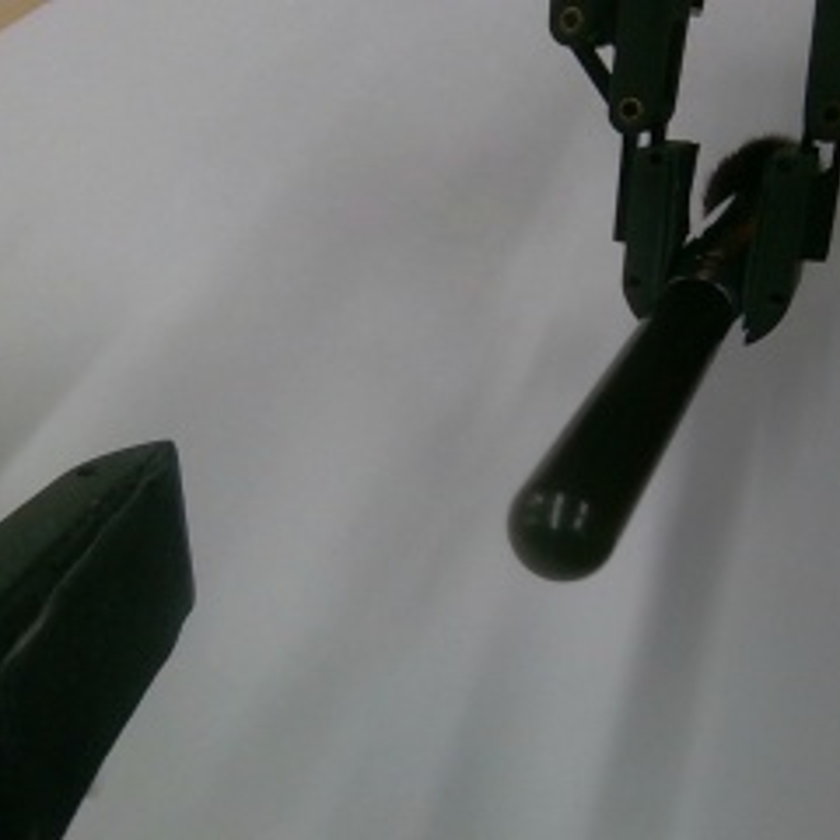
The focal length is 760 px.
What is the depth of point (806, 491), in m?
0.225
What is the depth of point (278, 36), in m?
0.407
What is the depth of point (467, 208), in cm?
31.3
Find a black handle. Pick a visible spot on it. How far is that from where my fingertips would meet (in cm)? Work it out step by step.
Where the fingertips would meet: pixel (524, 470), depth ≈ 11.4 cm
Black handle: pixel (575, 502), depth ≈ 11.1 cm
Ahead = object depth − fingertip depth = 11.1 − 11.4 = -0.3 cm
Right of the fingertips ≈ 0.7 cm
Down from the fingertips ≈ 0.5 cm
Straight-line distance = √(ahead² + right² + down²) = √((-0.3)² + 0.7² + 0.5²) = 0.9 cm
